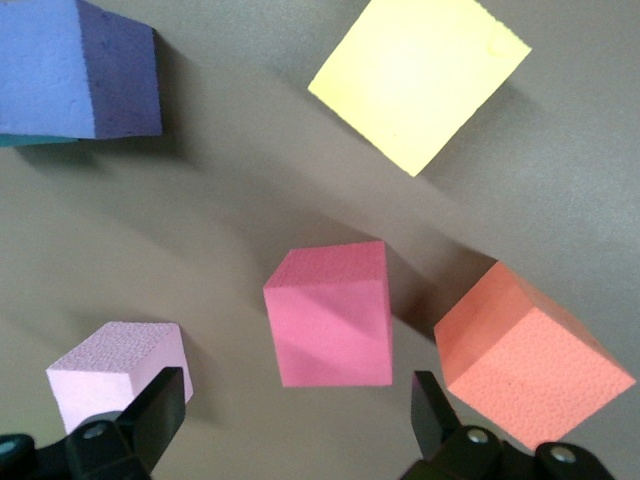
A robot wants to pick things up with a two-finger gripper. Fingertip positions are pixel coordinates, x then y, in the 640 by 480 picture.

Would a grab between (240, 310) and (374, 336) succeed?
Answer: No

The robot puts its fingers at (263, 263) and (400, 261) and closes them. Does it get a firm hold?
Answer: Yes

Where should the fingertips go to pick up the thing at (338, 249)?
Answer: [[263, 281], [405, 303]]

